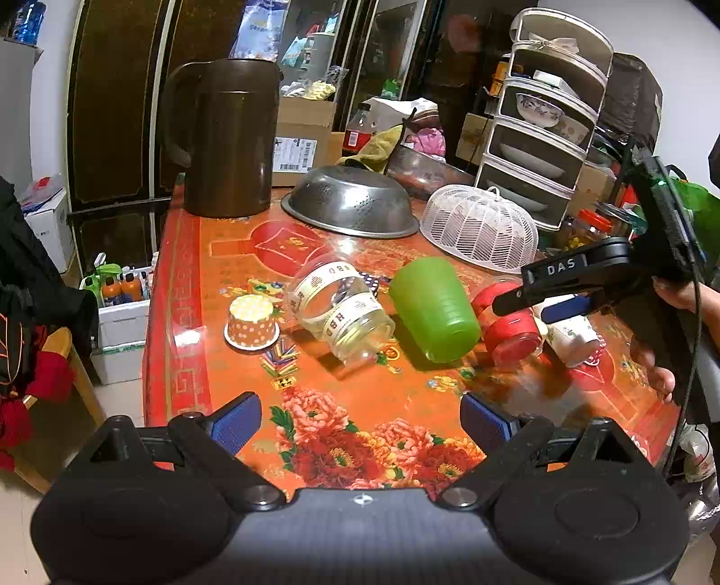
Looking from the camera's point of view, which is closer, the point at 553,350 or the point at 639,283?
the point at 639,283

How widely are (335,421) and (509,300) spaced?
0.16 meters

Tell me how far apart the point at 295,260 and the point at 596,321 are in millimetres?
504

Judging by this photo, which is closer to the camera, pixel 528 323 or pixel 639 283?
pixel 639 283

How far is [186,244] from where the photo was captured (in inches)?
15.82

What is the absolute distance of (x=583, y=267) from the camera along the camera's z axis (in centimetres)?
18.7

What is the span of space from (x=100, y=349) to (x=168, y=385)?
0.98 meters

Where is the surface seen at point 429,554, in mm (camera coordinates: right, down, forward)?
(11, 39, 44)

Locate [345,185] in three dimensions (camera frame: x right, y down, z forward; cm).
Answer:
(-2.4, -21.9, 52.2)

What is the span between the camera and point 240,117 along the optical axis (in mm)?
418

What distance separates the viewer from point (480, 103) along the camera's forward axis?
1.24 m

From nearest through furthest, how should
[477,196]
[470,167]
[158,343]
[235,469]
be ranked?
[235,469]
[158,343]
[477,196]
[470,167]

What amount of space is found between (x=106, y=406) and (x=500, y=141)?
143.5 centimetres

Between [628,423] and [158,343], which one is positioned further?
[628,423]

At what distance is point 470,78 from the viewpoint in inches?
47.98

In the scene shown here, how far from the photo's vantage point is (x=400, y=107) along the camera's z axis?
2.232 ft

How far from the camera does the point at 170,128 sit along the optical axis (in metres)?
0.38

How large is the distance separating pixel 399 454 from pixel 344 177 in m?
0.47

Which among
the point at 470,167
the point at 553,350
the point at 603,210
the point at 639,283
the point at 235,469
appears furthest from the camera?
the point at 470,167

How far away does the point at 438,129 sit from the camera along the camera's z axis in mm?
699

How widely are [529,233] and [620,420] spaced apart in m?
0.35

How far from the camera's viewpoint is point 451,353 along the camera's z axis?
0.29 metres

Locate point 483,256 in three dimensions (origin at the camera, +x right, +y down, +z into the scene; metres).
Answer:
(0.199, -0.099, 0.506)
